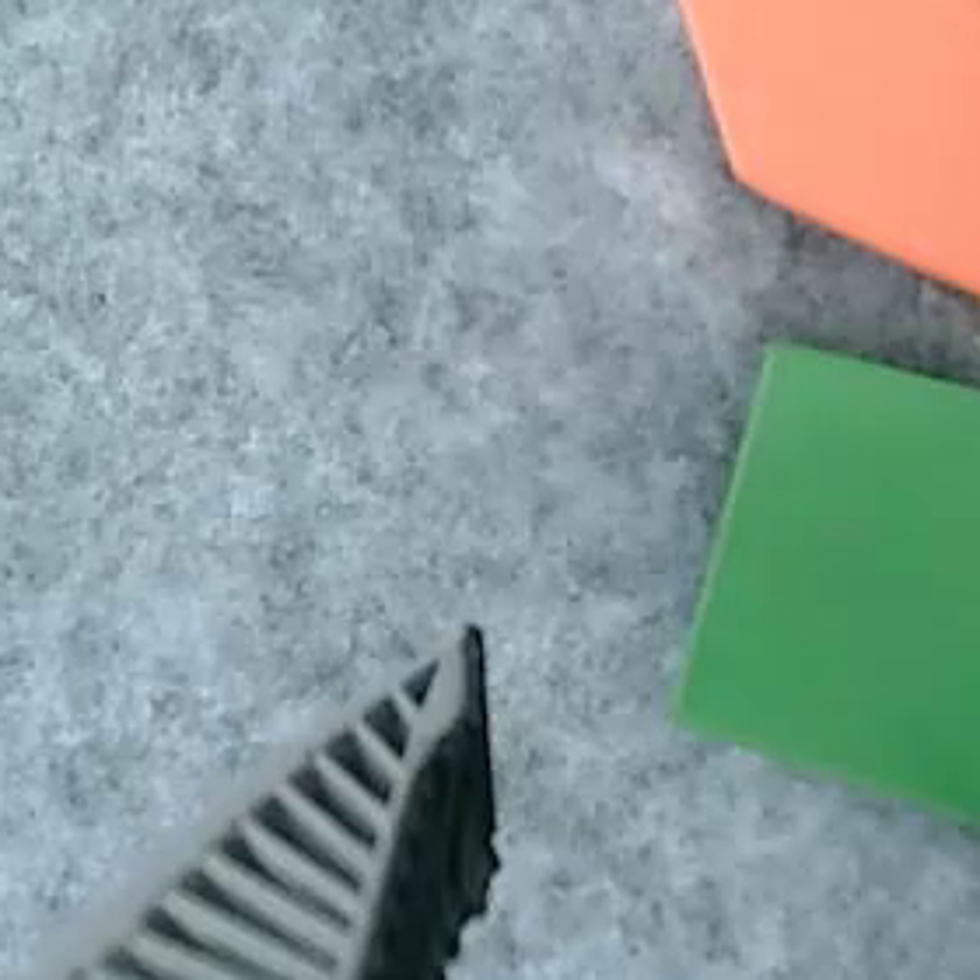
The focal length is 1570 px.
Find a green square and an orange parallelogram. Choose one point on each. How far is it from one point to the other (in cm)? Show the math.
Green square: pixel (918, 547), depth: about 13.4 cm
Orange parallelogram: pixel (848, 43), depth: about 13.7 cm
Offset in the image plane: about 4.4 cm
Depth offset = 13.7 - 13.4 = 0.3 cm
Straight-line distance = sqrt(offset in the image plane^2 + depth offset^2) = sqrt(4.4^2 + 0.3^2) = 4.4 cm
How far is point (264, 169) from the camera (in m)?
0.16
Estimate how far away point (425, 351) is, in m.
0.16
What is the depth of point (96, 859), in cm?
16.7
